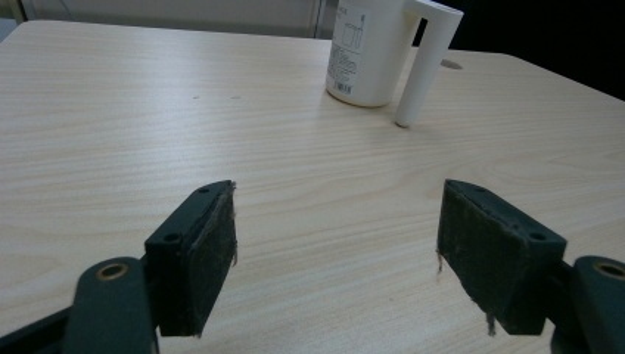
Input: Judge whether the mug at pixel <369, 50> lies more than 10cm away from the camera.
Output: Yes.
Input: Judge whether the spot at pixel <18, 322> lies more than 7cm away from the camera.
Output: Yes.
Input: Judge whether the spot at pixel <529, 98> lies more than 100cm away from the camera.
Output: No.
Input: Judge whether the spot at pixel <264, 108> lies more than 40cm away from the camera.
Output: No.
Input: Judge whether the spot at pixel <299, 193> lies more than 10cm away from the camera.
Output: Yes.
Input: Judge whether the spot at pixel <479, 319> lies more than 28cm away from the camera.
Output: No.
